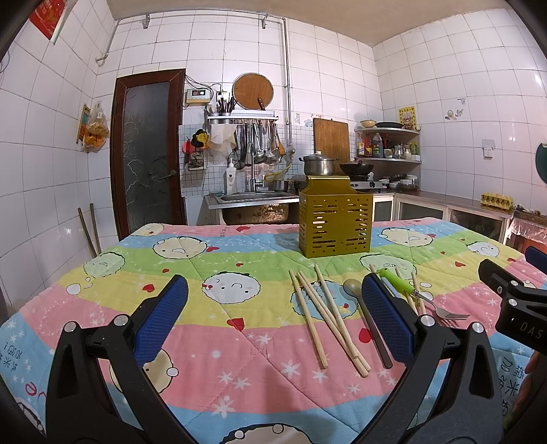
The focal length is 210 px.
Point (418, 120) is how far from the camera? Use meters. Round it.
1.73 m.
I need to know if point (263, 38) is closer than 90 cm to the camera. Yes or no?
No.
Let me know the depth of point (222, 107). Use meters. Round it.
1.51 m.
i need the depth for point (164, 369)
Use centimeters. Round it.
15 cm.
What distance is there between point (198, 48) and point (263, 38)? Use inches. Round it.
26 in.
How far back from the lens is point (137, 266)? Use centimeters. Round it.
35 cm.
